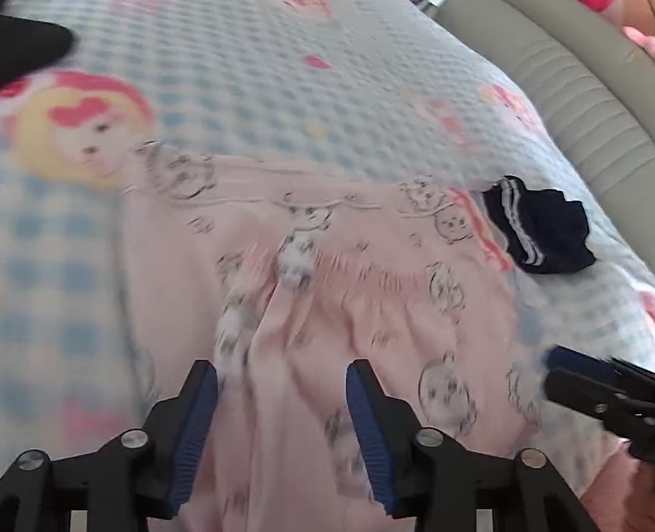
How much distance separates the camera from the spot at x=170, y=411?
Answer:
0.084 m
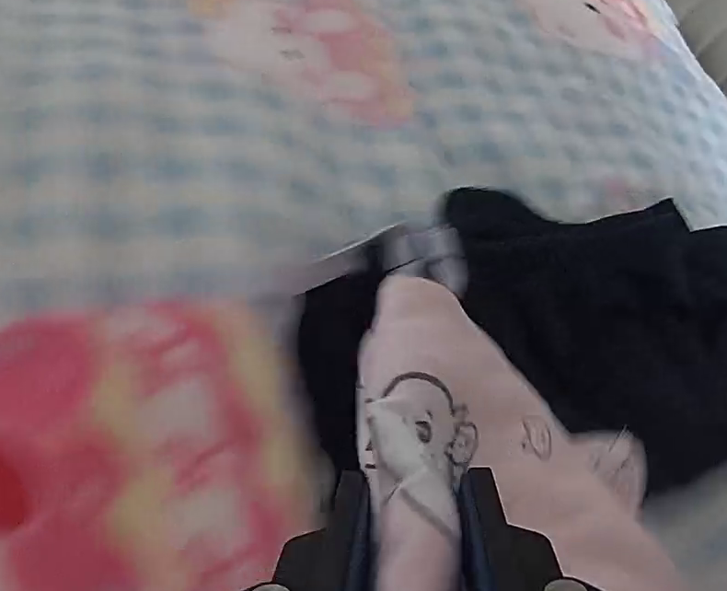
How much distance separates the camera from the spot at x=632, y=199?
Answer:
0.352 m
